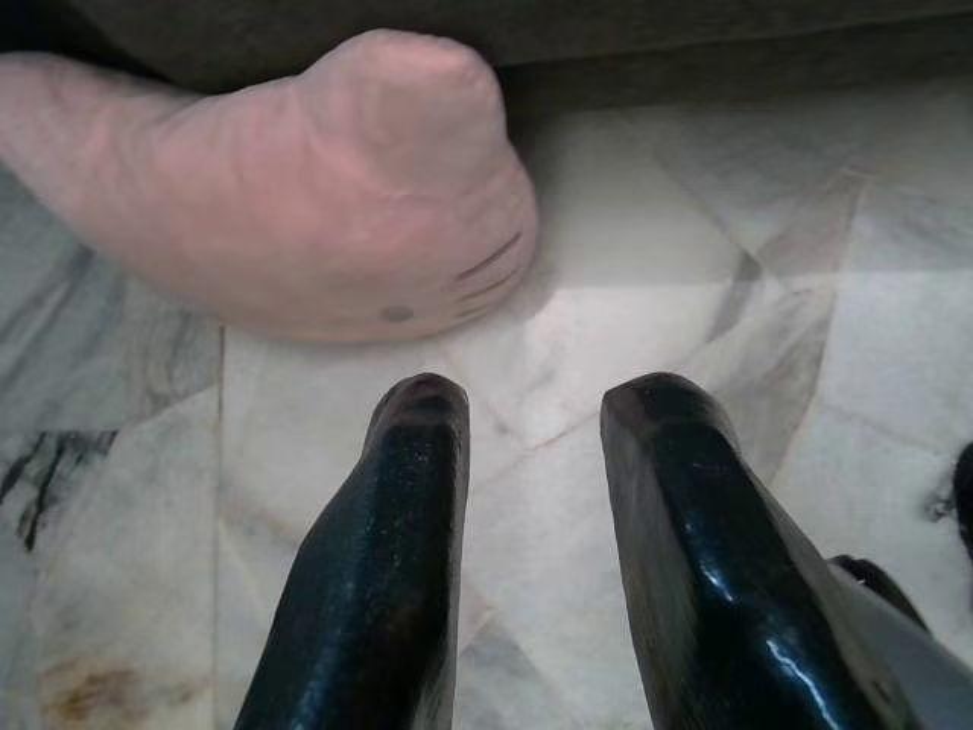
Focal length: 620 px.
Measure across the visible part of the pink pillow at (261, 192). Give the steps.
Real size ≈ 38.3 cm
Opposite edges: (50, 206), (527, 176)
Apparent size = √((527 − 50)² + (206 − 176)²) = 478 px
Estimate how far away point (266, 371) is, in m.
0.76
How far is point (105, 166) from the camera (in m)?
0.46
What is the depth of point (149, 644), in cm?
78.9
